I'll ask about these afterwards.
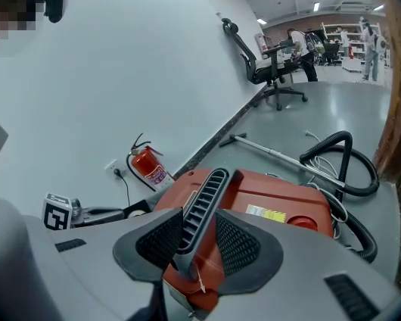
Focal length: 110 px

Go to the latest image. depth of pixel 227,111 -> 109.7cm from the camera.
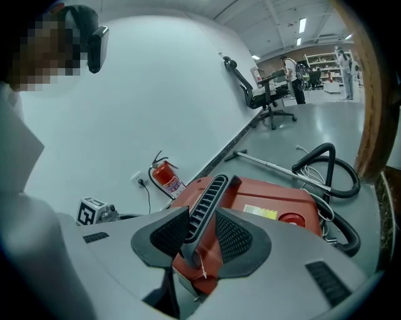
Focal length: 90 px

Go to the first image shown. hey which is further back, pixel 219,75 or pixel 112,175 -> Pixel 219,75.
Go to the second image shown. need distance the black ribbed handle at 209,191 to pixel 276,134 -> Estimated: 123.5cm.
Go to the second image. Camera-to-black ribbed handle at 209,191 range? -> Its depth is about 12.4cm.
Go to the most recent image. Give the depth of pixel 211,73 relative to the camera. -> Its depth is about 89.1cm.
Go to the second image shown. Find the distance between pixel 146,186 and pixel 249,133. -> About 141.1cm, straight-line.
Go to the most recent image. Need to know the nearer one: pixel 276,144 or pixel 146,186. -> Pixel 146,186.
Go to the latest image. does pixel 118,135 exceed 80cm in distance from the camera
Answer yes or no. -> no
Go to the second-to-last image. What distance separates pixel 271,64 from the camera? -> The camera is 79.7cm from pixel 271,64.
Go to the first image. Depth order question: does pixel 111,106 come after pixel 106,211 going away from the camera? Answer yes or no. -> yes
